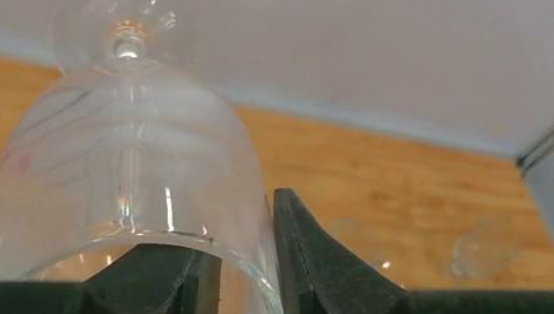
The surface at 435,254 sits 91.3 centimeters from the camera.
The surface at 412,81 sits 100.0 centimeters from the camera.
The surface at 491,74 sits 101.1 centimeters from the camera.
